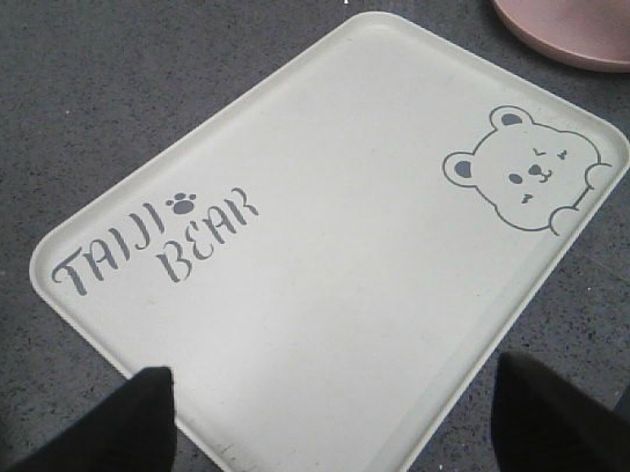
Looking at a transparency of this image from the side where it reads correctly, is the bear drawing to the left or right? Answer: right
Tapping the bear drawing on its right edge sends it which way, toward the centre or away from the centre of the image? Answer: toward the centre
